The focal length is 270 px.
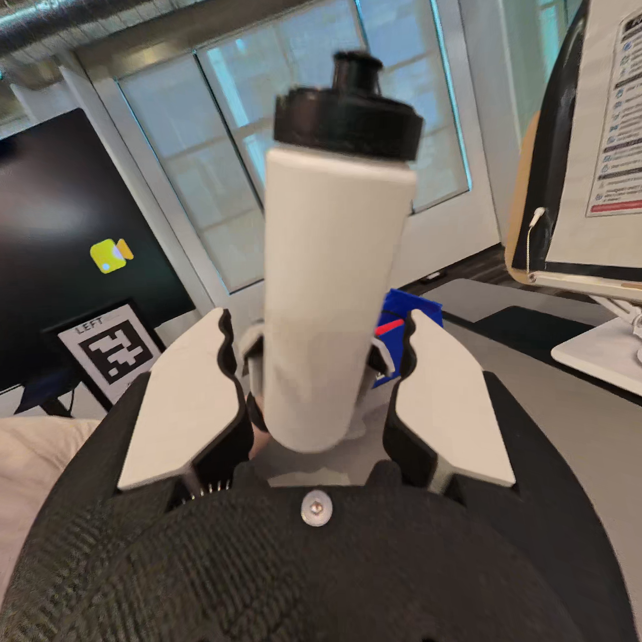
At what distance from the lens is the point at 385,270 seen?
0.438 feet

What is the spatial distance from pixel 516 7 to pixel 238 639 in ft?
13.280

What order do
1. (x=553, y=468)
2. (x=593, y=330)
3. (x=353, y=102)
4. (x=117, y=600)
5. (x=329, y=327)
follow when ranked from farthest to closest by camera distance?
(x=593, y=330) > (x=329, y=327) > (x=353, y=102) > (x=553, y=468) > (x=117, y=600)

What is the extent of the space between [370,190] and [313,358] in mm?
92

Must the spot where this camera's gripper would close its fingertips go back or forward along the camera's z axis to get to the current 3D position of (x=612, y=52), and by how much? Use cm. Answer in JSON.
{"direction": "forward", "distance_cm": 12.5}

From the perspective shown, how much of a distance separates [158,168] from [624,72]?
10.264 ft

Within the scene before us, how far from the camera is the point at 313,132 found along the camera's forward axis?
10.3cm

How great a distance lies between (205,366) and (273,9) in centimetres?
350.1

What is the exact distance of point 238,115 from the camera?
8.401 feet

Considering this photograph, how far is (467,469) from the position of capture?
0.198ft

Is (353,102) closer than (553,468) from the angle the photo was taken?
No

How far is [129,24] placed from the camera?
1.785m

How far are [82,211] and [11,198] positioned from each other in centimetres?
26.5

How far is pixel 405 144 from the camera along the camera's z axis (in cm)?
10.5

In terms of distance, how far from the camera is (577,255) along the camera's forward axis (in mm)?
321

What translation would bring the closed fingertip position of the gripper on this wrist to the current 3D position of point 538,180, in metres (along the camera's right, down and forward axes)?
(0.294, -0.183, 0.218)

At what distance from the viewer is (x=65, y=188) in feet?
3.937

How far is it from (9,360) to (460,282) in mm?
2086

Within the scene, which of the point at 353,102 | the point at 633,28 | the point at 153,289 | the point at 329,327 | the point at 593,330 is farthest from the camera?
the point at 153,289

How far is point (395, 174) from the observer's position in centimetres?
10.6

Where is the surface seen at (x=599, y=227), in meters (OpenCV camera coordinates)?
(0.309, -0.104, 0.299)

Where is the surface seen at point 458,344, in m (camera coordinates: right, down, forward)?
(0.050, 0.009, 0.099)

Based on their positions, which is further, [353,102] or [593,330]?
[593,330]

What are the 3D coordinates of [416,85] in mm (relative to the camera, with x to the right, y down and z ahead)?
(973, -2388, 2735)

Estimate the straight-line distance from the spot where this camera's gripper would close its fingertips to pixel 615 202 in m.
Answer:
0.360

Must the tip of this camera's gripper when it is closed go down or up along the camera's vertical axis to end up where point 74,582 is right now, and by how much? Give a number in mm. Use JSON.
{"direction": "down", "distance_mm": 50}

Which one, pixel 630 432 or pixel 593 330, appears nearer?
pixel 630 432
